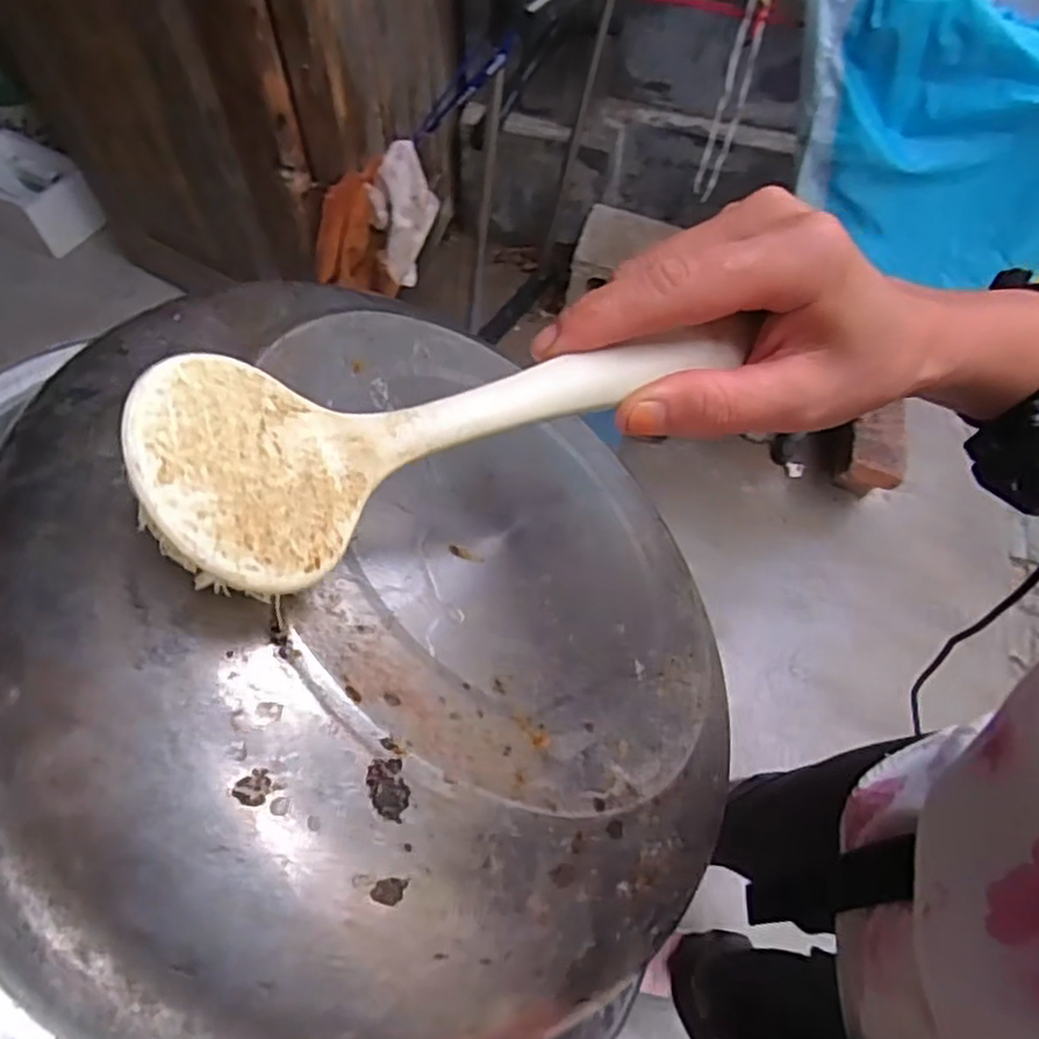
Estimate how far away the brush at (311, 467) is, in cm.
20.1
